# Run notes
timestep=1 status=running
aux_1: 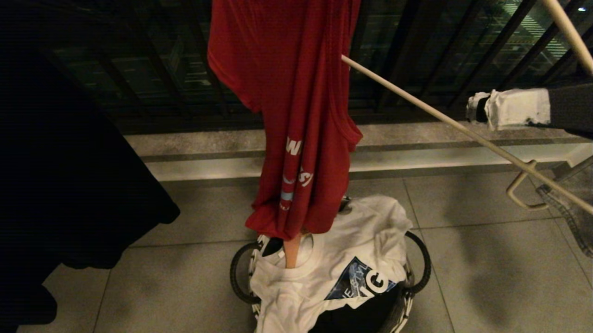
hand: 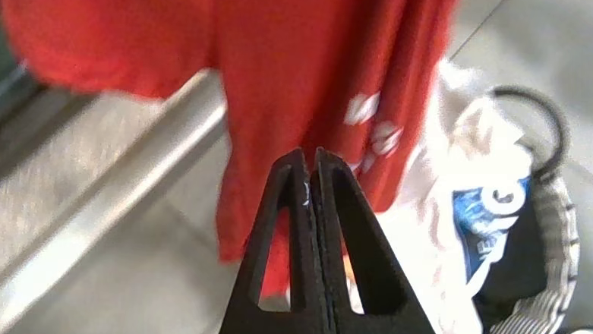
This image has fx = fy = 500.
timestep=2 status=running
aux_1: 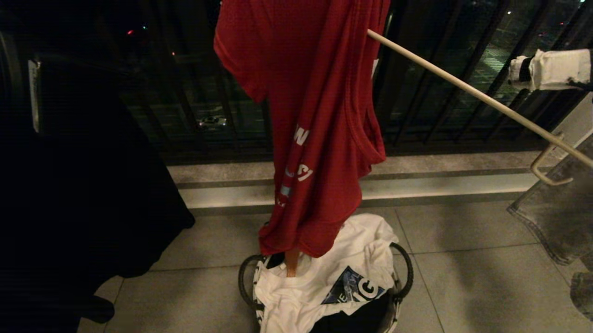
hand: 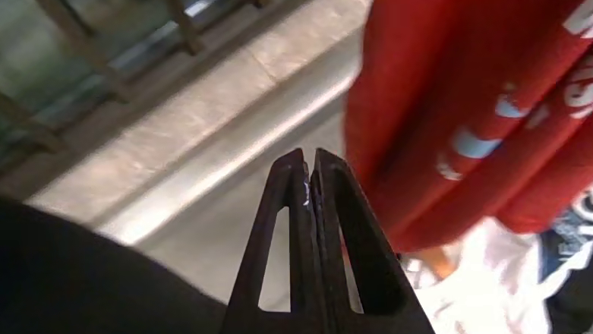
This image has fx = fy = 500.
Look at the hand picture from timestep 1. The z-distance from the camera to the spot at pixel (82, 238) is seven hundred ninety-nine millimetres.
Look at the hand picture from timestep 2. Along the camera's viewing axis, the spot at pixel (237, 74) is seven hundred eighty-two millimetres out.
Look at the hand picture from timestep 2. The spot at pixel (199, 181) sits nine hundred fourteen millimetres from the camera.
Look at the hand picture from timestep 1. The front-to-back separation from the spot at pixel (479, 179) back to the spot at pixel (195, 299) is two hundred sixty-one millimetres.
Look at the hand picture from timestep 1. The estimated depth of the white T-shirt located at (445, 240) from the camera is five hundred ninety-three millimetres.
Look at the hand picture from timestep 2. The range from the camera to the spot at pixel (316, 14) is eight hundred one millimetres.
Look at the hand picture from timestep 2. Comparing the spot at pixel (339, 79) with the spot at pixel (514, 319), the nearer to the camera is the spot at pixel (514, 319).
